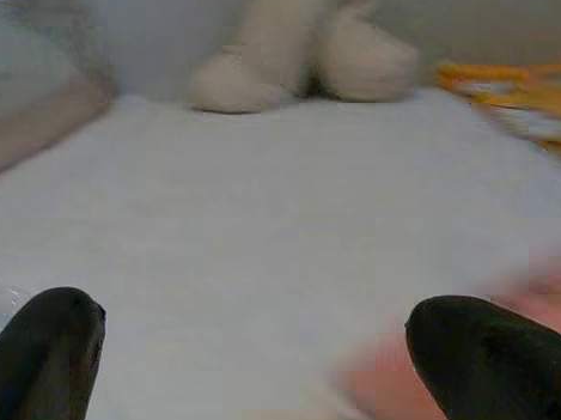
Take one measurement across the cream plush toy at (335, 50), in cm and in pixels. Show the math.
Actual size ≈ 38.7 cm
Opposite edges: (221, 50), (415, 50)
Size in the image = 415 - 221 = 194 px
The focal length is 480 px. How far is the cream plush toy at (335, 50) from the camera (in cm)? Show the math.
Distance from the camera = focal length · actual size / size in the image = 480 · 38.7 / 194 = 95.8 cm
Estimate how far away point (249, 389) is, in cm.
32.5
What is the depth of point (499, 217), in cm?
51.4
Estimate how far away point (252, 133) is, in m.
0.83
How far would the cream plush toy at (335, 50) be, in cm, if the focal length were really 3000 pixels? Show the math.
Distance from the camera = focal length · actual size / size in the image = 3000 · 38.7 / 194 = 598.5 cm
